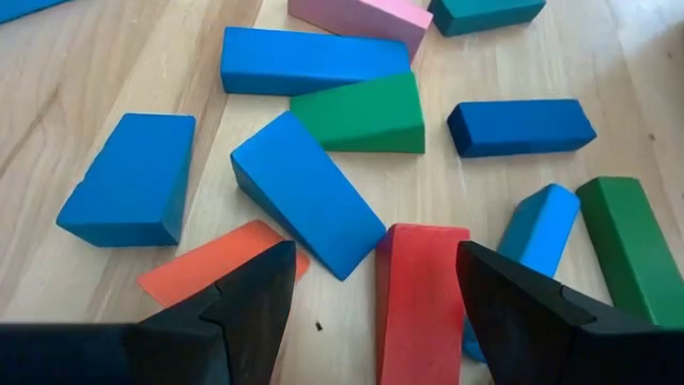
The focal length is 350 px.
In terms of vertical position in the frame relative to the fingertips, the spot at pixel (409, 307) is further down.
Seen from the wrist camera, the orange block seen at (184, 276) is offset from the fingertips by 5.5 centimetres left.
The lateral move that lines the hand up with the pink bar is 1.0 centimetres right.
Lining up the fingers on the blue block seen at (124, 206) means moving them 8.1 centimetres left and 1.2 centimetres up.
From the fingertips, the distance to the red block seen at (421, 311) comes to 3.0 centimetres.
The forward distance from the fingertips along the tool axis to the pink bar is 9.4 centimetres.
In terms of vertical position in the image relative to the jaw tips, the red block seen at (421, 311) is further down.
